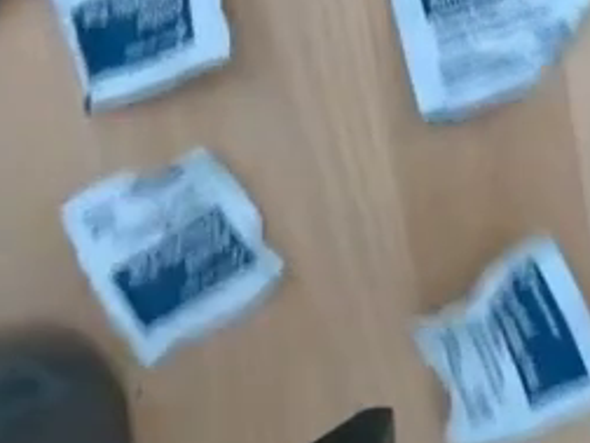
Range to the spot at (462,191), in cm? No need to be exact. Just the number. 19
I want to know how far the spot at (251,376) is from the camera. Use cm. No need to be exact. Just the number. 21
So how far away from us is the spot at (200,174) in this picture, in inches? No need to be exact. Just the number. 8
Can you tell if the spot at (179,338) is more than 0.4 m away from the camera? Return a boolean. false
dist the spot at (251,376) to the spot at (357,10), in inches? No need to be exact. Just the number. 4
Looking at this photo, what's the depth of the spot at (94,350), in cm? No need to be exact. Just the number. 23
